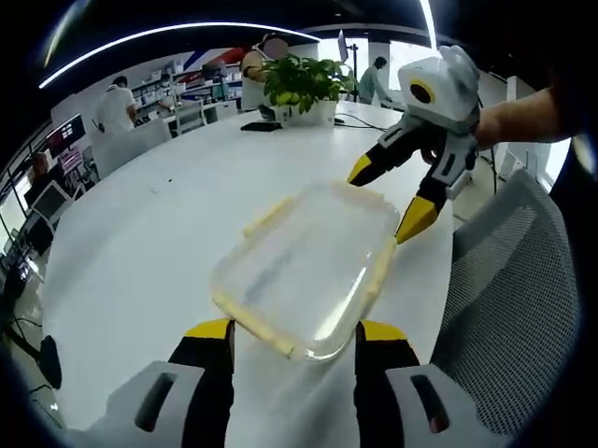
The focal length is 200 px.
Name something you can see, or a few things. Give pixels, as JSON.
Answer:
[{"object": "lidded container", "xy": [304, 271]}]

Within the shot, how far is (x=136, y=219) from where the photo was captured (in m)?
0.306

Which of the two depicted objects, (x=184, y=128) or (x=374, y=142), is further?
(x=184, y=128)

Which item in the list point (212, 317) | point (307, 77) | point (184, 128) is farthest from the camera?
point (184, 128)

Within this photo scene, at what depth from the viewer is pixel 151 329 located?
0.157 meters

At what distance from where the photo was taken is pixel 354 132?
647mm

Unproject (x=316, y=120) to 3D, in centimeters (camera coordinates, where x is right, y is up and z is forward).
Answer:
(7.7, 42.8, 68.4)

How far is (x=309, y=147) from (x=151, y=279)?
477 millimetres

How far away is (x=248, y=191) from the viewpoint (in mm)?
346

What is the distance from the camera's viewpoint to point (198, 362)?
0.203 feet

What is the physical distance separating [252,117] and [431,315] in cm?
113.8

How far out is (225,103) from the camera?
107.74 inches

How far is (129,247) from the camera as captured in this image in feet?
0.817

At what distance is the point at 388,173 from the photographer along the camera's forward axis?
0.399 m

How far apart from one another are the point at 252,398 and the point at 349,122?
0.944 m

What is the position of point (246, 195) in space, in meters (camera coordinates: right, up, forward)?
(-0.089, 0.062, 0.338)

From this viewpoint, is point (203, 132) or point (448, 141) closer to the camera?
point (448, 141)

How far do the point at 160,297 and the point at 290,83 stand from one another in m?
0.756
